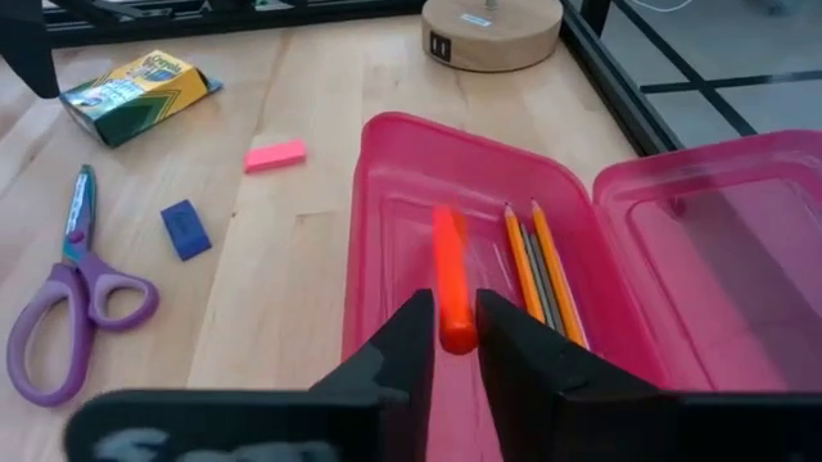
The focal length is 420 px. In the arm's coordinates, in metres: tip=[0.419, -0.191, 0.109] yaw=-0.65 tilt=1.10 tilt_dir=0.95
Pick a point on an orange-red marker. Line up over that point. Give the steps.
Orange-red marker: pixel (450, 289)
Spot straight below the gripper: (452, 305)
Offset right in the picture ≈ 0.000 m
Offset up in the picture ≈ 0.005 m
Picture right, in the arm's axes = (cos(yaw), sin(yaw)) = (cos(-0.65), sin(-0.65)) = (0.796, -0.605)
Picture up, in the arm's axes = (-sin(yaw), cos(yaw)) = (0.605, 0.796)
Move = offset right × picture right + offset up × picture up = 0.000 × (0.796, -0.605) + 0.005 × (0.605, 0.796) = (0.003, 0.004) m
Goal = tip + move = (0.419, -0.191) + (0.003, 0.004) = (0.422, -0.187) m
Length of the move = √(0.003² + 0.004²) = 0.005 m
Lined up already (within 0.02 m)? 0.005 < 0.02, so yes
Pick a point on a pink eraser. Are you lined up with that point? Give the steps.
Pink eraser: pixel (276, 154)
Spot straight below the gripper: (452, 305)
Offset right in the picture ≈ -0.124 m
Offset up in the picture ≈ 0.206 m
Picture right, in the arm's axes = (cos(yaw), sin(yaw)) = (cos(-0.65), sin(-0.65)) = (0.796, -0.605)
Picture up, in the arm's axes = (-sin(yaw), cos(yaw)) = (0.605, 0.796)
Move = offset right × picture right + offset up × picture up = -0.124 × (0.796, -0.605) + 0.206 × (0.605, 0.796) = (0.026, 0.239) m
Goal = tip + move = (0.419, -0.191) + (0.026, 0.239) = (0.445, 0.048) m
Length of the move = √(0.026² + 0.239²) = 0.240 m
Lined up (within 0.02 m)? 0.240 ≥ 0.02, so no
